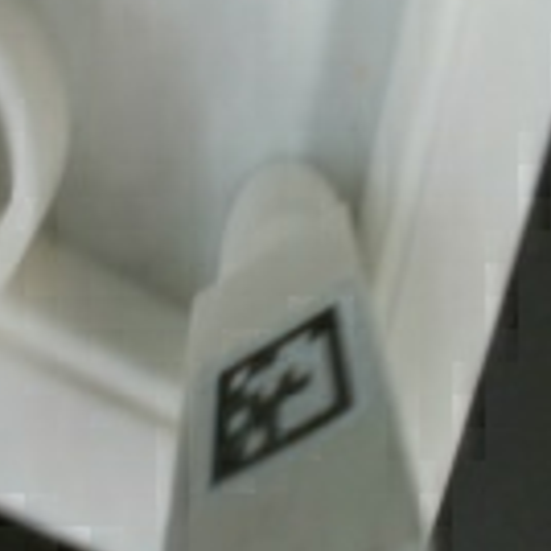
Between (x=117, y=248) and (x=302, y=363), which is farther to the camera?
(x=117, y=248)

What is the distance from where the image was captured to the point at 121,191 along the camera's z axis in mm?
151

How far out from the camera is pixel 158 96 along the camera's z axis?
0.147m

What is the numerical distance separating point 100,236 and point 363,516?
97 mm

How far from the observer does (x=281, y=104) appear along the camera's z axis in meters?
0.148

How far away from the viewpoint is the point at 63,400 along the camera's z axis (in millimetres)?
132

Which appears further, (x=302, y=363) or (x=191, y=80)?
(x=191, y=80)

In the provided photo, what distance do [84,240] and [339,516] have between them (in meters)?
0.096

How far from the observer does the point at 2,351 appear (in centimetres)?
13.0

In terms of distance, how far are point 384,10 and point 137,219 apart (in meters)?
0.062

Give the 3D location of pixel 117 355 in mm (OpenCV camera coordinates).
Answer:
(-32, 9, 133)

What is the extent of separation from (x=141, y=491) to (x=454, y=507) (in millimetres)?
85

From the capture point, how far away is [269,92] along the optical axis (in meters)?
0.147

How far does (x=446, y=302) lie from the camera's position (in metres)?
0.131

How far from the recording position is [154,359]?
13.7 cm

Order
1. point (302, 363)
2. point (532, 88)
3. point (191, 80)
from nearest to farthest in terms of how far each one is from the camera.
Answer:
point (302, 363)
point (532, 88)
point (191, 80)

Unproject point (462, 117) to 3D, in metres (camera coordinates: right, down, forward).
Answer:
(0.036, -0.017, 0.124)

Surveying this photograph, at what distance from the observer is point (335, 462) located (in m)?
0.080

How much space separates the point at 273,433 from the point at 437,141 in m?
0.055

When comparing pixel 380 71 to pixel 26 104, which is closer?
pixel 26 104

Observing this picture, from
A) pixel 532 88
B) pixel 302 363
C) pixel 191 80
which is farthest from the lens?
pixel 191 80

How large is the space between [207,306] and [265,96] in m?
0.040

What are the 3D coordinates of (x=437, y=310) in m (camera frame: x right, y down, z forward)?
(0.033, 0.004, 0.131)
